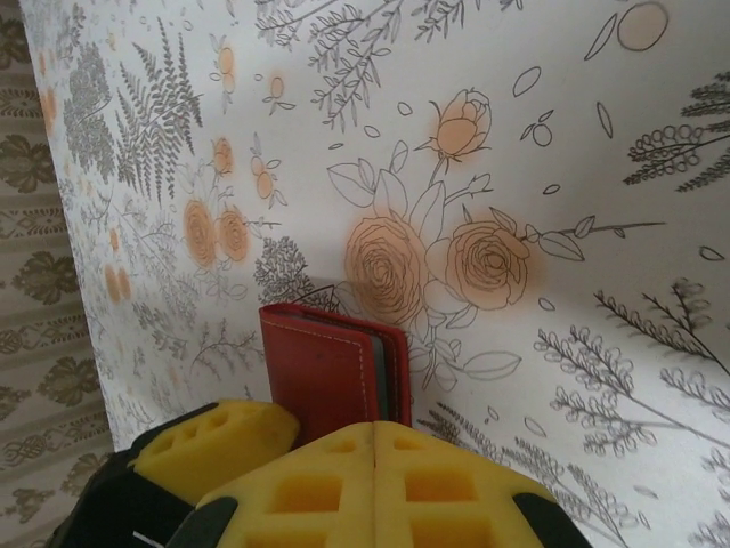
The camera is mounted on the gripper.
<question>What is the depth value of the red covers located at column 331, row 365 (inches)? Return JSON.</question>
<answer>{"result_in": 6.3}</answer>
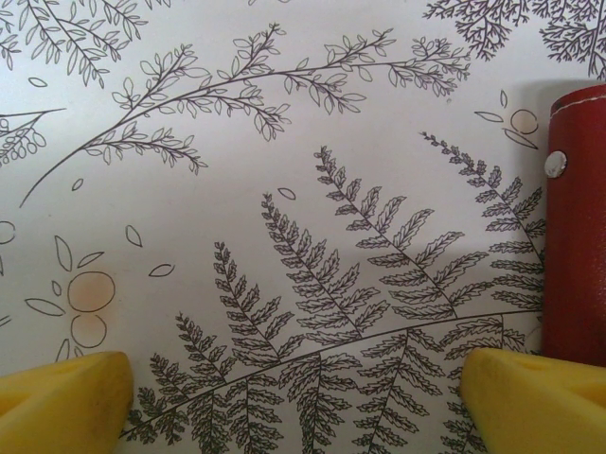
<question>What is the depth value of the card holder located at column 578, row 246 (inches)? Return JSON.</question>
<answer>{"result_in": 3.3}</answer>
